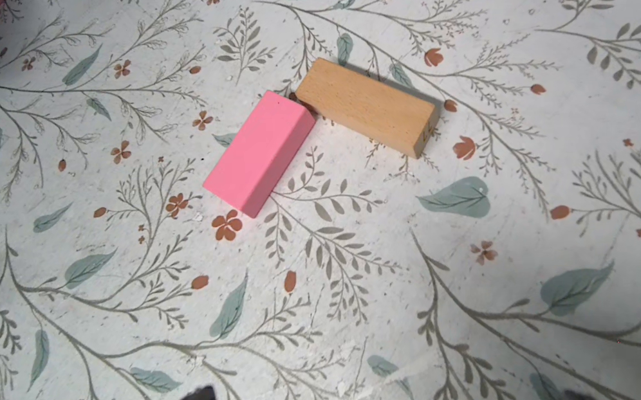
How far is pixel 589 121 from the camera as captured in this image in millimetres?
187

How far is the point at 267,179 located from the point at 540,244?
0.14 meters

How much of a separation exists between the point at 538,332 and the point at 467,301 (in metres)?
0.03

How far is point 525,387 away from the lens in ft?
0.54

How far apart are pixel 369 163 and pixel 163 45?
0.17 meters

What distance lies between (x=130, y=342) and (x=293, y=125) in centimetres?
12.9

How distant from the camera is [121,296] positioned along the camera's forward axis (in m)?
0.25

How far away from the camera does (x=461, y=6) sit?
23.5 cm

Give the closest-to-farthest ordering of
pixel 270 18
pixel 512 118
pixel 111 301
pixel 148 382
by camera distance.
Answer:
1. pixel 512 118
2. pixel 148 382
3. pixel 111 301
4. pixel 270 18

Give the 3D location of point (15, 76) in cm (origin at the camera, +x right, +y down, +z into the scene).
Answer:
(-21.6, -8.5, 35.1)

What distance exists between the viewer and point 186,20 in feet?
1.02

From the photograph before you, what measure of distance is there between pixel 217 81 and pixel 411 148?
5.49 inches

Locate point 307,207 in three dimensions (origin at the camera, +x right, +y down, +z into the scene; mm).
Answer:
(-5, 3, 228)

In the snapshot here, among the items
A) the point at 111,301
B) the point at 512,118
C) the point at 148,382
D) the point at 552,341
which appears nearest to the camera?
the point at 552,341

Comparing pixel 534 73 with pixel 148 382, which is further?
pixel 148 382

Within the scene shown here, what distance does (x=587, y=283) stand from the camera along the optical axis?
6.58 inches

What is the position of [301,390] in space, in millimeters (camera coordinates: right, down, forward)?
(-6, 77, 198)

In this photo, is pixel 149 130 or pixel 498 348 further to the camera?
pixel 149 130

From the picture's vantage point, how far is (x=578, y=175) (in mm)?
182

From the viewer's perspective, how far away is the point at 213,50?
29.1 cm

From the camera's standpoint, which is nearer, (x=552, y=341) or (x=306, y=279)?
(x=552, y=341)

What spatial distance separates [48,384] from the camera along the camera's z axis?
9.73 inches

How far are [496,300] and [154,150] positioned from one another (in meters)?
0.21
